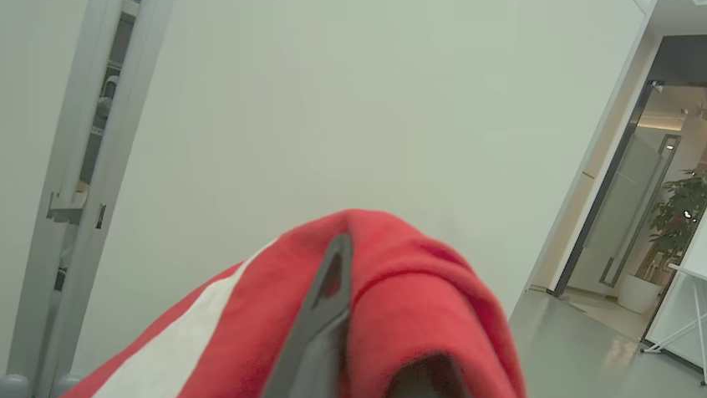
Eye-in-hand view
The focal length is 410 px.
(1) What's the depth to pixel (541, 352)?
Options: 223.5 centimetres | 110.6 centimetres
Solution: 223.5 centimetres
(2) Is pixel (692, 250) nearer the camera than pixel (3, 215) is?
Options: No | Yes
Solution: No
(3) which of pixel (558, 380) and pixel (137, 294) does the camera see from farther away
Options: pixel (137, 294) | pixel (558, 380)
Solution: pixel (558, 380)
